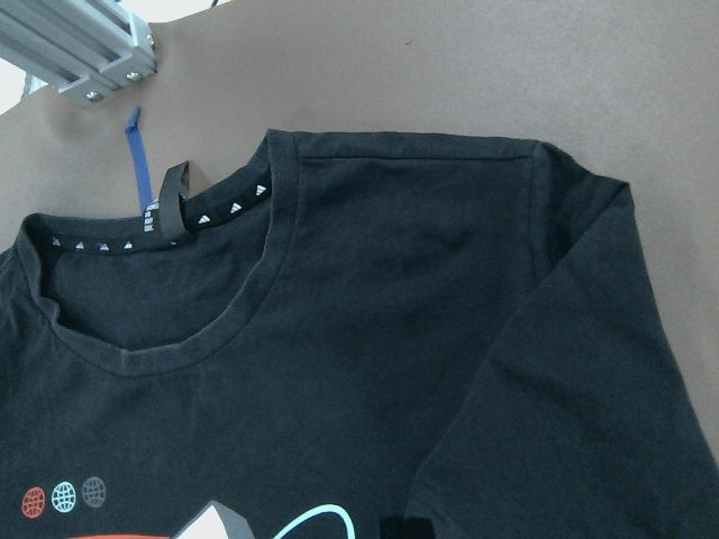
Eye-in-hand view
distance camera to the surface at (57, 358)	12.9 inches
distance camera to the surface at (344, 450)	10.5 inches
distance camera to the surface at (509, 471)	9.3 inches
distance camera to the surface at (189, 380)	11.7 inches
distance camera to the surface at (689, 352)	8.9 inches
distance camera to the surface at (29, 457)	12.8 inches
